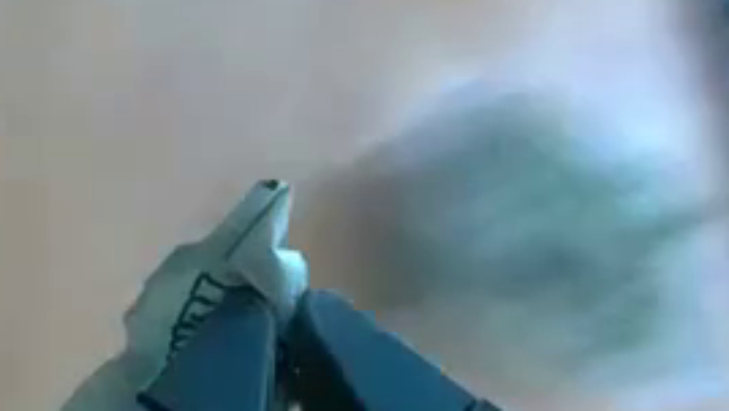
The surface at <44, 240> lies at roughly 0.206 metres from the camera.
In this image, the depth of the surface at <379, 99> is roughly 0.319 metres.
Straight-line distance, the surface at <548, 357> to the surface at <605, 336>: 0.023 metres.
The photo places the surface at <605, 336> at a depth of 0.305 metres.
